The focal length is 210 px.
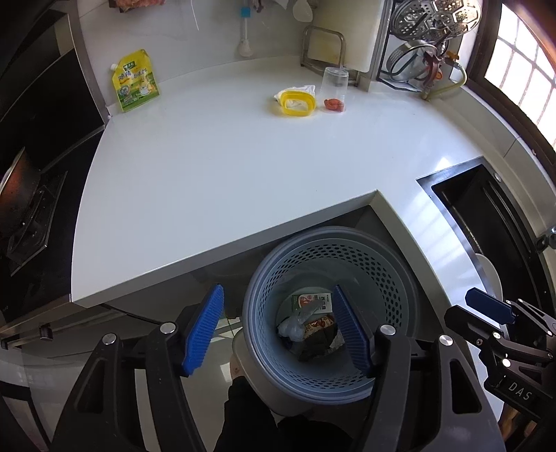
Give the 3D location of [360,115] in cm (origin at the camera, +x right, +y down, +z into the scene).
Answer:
(18.2, -25.9, 39.8)

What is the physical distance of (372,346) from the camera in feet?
0.223

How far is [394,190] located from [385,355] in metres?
0.288

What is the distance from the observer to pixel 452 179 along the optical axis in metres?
0.330

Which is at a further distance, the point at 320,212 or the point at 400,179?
the point at 400,179

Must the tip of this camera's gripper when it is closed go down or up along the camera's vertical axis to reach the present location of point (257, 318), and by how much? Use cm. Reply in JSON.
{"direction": "down", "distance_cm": 8.5}

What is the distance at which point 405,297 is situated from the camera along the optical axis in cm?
28.6

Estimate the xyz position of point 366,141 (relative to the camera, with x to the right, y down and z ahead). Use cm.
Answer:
(16.4, -17.0, 34.7)

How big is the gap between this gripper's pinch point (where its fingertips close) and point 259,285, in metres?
0.161

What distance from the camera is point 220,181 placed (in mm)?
286

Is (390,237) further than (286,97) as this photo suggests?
No

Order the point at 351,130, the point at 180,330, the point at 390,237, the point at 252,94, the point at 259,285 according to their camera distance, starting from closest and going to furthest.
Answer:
1. the point at 180,330
2. the point at 259,285
3. the point at 390,237
4. the point at 351,130
5. the point at 252,94

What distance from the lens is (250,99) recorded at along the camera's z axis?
0.415 meters

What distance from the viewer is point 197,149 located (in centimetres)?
32.3

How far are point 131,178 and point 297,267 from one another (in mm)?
347

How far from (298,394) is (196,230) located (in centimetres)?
24.6

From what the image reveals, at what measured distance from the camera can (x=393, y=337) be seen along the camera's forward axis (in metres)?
0.067

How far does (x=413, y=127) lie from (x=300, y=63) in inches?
18.01

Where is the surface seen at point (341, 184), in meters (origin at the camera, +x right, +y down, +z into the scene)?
(0.091, -0.069, 0.289)

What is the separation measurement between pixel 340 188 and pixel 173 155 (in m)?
0.280

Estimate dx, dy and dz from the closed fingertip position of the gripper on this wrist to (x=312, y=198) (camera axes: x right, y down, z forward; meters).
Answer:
(0.045, -0.079, 0.143)

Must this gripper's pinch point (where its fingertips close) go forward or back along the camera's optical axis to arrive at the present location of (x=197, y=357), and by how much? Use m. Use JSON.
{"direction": "back", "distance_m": 0.058}

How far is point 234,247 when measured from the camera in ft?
0.833

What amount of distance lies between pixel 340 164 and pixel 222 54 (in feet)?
1.779

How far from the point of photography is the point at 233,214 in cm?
25.9

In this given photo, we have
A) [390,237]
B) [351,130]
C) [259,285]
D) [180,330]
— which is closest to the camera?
[180,330]

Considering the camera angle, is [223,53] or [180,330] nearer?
[180,330]
